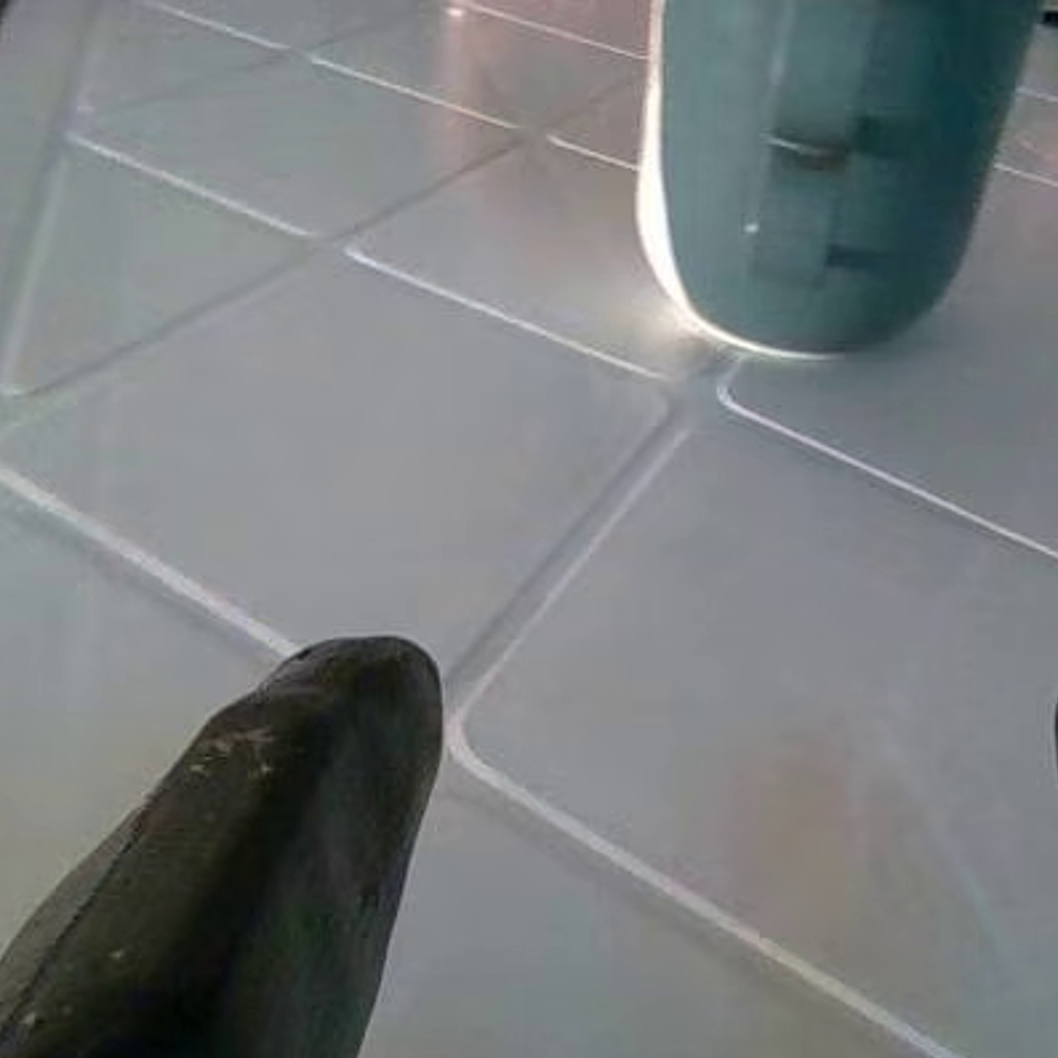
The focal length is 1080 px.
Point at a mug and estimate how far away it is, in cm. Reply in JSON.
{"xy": [838, 161], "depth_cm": 19.7}
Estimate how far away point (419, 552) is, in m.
0.175
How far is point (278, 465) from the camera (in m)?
0.188
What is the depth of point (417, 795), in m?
0.098
